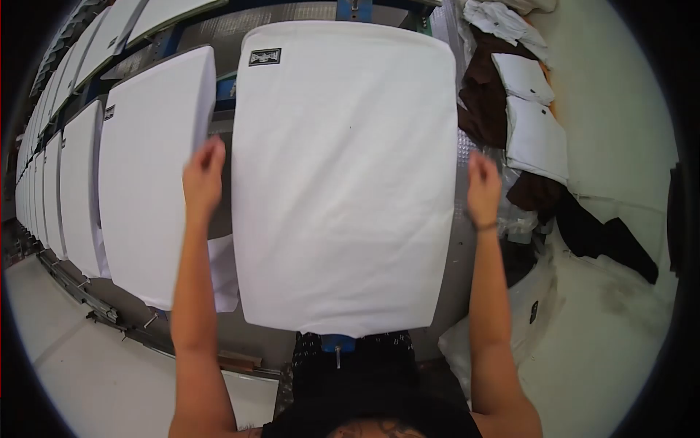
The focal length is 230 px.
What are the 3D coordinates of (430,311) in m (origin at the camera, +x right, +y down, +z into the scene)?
(0.187, 0.198, 0.429)

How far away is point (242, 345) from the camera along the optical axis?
1.357 metres

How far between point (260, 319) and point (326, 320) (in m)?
0.138

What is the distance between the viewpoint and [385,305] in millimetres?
413

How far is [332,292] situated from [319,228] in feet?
0.409

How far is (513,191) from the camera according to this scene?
116.0 centimetres

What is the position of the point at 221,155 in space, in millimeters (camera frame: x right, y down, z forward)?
(-199, -104, 315)

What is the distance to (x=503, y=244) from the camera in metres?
1.136

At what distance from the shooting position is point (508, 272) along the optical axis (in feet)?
3.488

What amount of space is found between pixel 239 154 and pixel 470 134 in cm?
133.0

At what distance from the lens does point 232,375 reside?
53.31 inches

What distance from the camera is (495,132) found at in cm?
103.6

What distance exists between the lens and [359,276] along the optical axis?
0.398 metres

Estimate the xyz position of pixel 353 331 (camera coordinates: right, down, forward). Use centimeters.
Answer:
(2.0, 23.1, 42.5)

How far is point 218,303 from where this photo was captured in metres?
0.447

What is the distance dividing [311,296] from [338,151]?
0.264m
